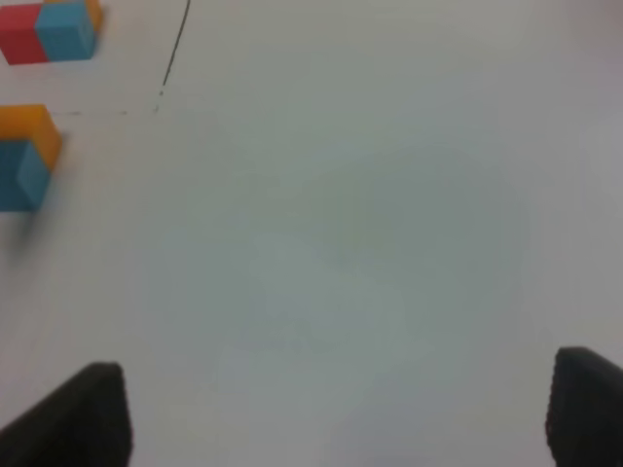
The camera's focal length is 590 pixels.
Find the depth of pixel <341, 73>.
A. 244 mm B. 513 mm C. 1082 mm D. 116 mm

B

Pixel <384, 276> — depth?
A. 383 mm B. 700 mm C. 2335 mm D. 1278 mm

A

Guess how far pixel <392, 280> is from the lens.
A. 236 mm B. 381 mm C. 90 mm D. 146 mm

B

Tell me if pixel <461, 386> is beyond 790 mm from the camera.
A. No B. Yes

A

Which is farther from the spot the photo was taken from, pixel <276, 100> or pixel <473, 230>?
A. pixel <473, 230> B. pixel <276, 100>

B

